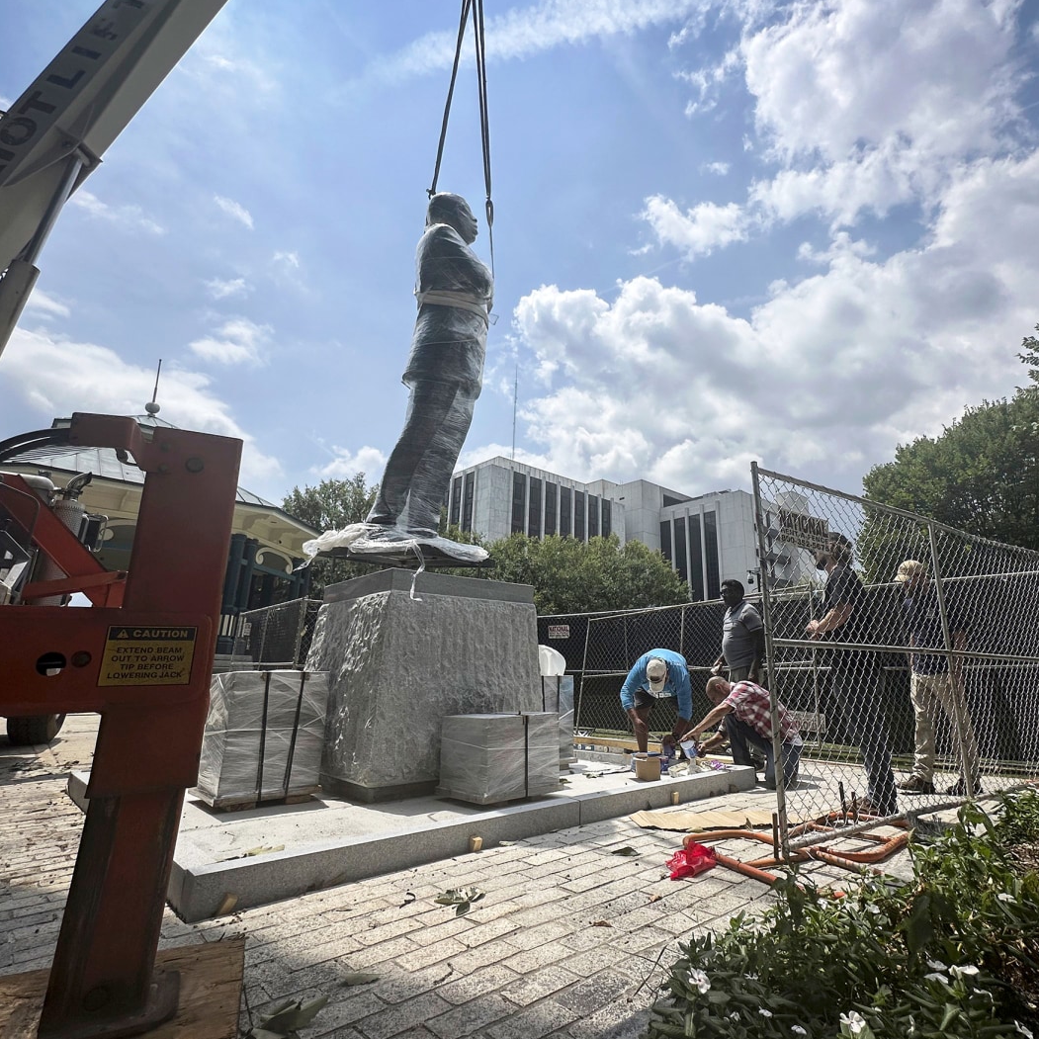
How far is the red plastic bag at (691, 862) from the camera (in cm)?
355.9
